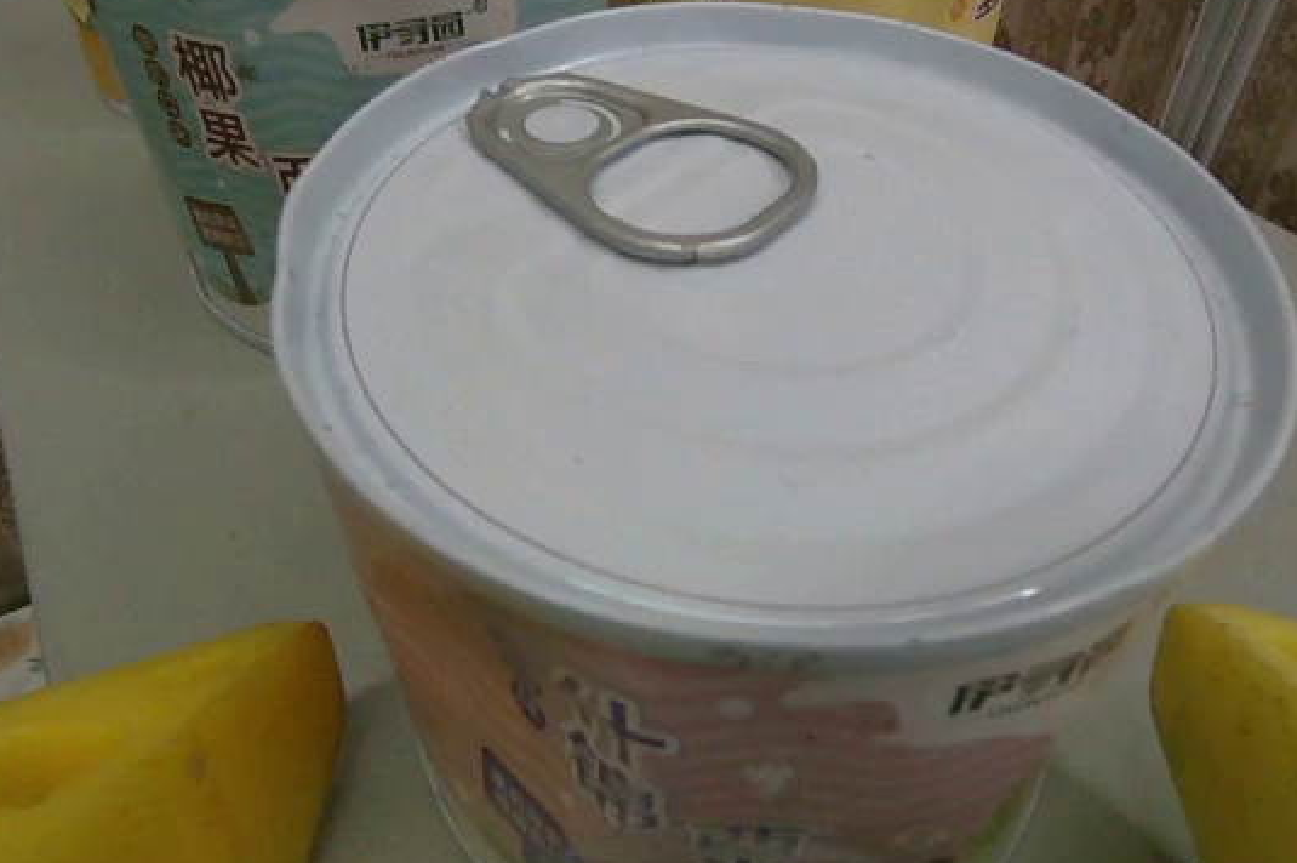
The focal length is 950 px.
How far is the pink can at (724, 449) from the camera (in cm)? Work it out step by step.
Real size ≈ 6.2 cm
Opposite edges: (321, 449), (1283, 449)
Size in the image = 1283 - 321 = 962 px
Depth = focal length * real size / size in the image = 950 * 6.2 / 962 = 6.1 cm
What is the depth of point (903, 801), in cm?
6.6
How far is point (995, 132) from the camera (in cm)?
8.8
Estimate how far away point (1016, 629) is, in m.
0.05
